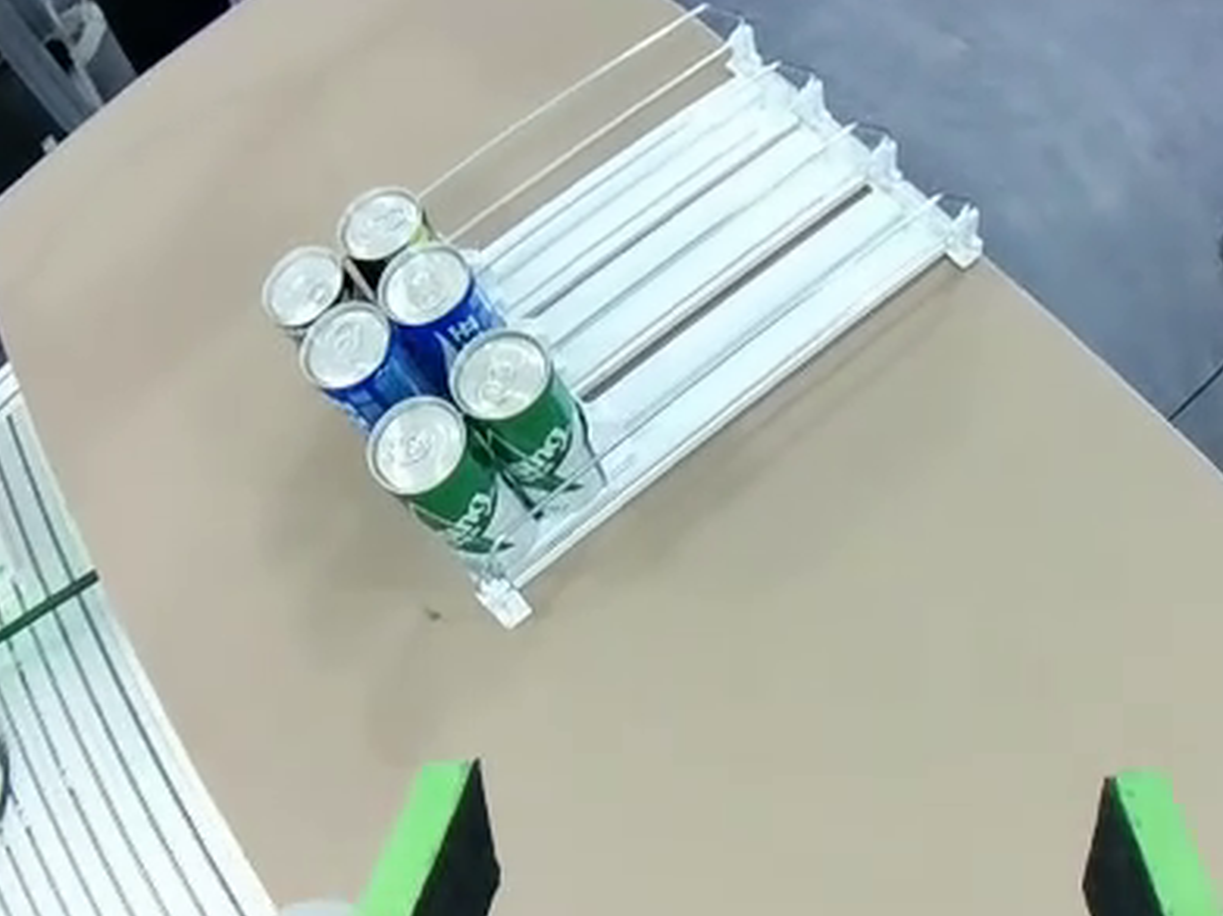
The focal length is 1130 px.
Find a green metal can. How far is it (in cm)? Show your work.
Position in the image: (511, 392)
Edges: (488, 443), (571, 393)
Size in pixels = √((571 − 488)² + (443 − 393)²) = 97 px
Physical size ≈ 5.0 cm
Depth = focal length × physical size / size in pixels = 1130 × 5.0 / 97 = 58.2 cm
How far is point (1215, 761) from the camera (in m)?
0.58
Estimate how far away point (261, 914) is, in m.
0.72
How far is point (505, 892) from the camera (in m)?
0.59
